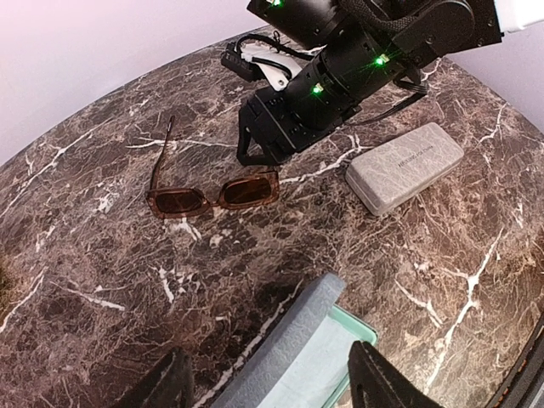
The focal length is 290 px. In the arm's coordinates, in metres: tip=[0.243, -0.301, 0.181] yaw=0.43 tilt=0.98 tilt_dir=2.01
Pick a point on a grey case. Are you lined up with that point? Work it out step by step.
Grey case: at (388, 174)
Spot straight below the gripper: (273, 364)
Offset right in the image ≈ 0.129 m
Offset up in the image ≈ 0.182 m
Image right, in the arm's axes = (cos(yaw), sin(yaw)) = (cos(0.43), sin(0.43)) = (0.909, 0.417)
Image up, in the arm's axes = (-sin(yaw), cos(yaw)) = (-0.417, 0.909)
Move = offset right × image right + offset up × image up = 0.129 × (0.909, 0.417) + 0.182 × (-0.417, 0.909) = (0.041, 0.219) m
Target = tip + move = (0.243, -0.301) + (0.041, 0.219) = (0.284, -0.082) m
Length of the move = √(0.041² + 0.219²) = 0.223 m
Lined up (within 0.02 m)? 0.223 ≥ 0.02, so no
